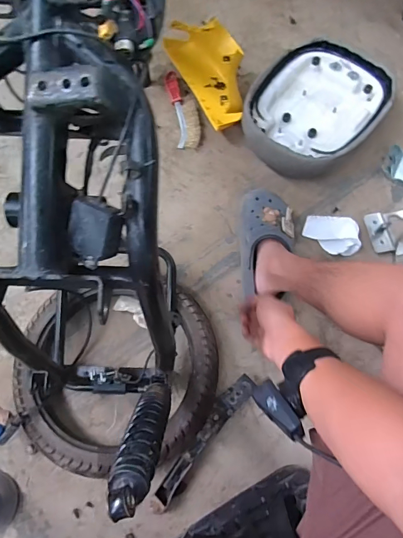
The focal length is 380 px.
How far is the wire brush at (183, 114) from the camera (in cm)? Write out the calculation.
Edges: (174, 71), (189, 148)
True span across the view ≈ 19.8 cm
Span in pixels = √((189 - 174)² + (148 - 71)²) = 78 px
Depth = focal length × true span / span in pixels = 380 × 19.8 / 78 = 96.5 cm
